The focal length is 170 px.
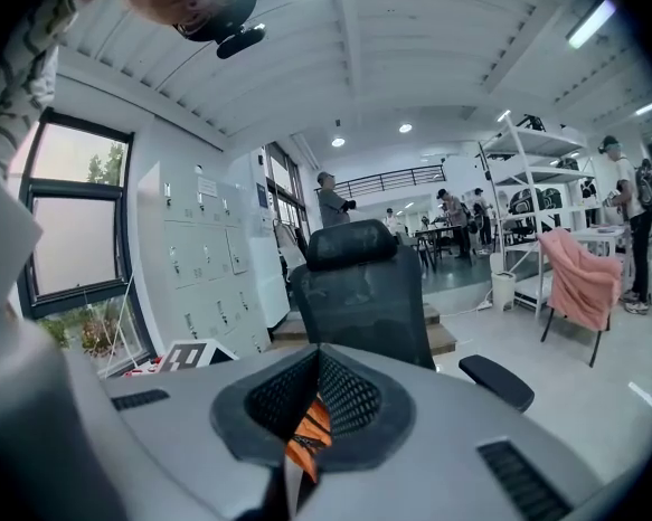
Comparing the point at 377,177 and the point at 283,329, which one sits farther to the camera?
the point at 377,177

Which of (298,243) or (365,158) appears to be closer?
(298,243)

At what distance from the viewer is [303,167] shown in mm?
5311

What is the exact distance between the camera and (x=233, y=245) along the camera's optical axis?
1441mm

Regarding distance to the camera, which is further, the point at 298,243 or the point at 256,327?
the point at 298,243

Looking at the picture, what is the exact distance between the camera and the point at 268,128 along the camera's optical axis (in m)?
1.809

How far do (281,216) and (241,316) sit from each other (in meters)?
3.245

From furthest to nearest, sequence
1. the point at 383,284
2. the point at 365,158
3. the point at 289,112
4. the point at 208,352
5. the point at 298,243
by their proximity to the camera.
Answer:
the point at 365,158 > the point at 298,243 > the point at 289,112 > the point at 383,284 > the point at 208,352

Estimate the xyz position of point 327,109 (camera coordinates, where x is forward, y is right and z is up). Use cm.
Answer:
(165.8, 2.7, 184.3)

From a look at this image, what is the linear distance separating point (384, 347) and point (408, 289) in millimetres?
235

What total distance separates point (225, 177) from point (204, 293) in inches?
69.92

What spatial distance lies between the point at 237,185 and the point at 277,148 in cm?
325.7

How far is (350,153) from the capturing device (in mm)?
4722

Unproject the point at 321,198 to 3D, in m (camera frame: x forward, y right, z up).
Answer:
(1.916, -0.050, 0.729)

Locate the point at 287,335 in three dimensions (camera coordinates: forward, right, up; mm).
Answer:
(1745, -418, -836)

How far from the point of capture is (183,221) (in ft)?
3.150

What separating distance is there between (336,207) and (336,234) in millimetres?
1299

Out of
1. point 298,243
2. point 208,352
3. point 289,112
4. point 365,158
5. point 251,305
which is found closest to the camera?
point 208,352

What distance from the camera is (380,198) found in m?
4.978

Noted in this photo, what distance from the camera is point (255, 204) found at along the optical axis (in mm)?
2676

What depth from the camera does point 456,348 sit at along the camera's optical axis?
115.7 cm

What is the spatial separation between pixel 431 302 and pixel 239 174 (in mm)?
3229

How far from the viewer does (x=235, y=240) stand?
4.840 feet
